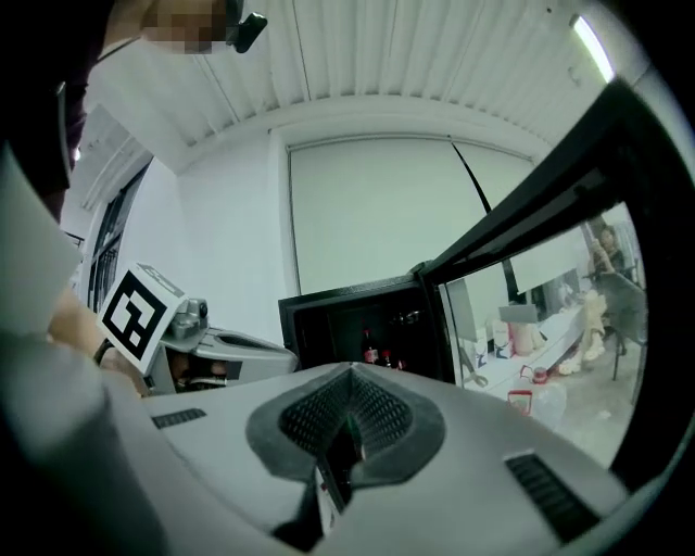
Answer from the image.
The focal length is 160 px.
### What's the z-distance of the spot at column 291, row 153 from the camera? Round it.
Roughly 132 centimeters from the viewpoint.

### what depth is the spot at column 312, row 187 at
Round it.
The spot at column 312, row 187 sits about 124 centimeters away.

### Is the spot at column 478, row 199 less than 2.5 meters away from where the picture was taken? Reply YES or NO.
YES

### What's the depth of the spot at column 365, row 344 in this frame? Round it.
I'd estimate 67 centimeters.

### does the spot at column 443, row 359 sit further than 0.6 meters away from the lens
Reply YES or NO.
NO

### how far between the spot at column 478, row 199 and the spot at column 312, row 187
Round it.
That's roughly 156 centimeters.

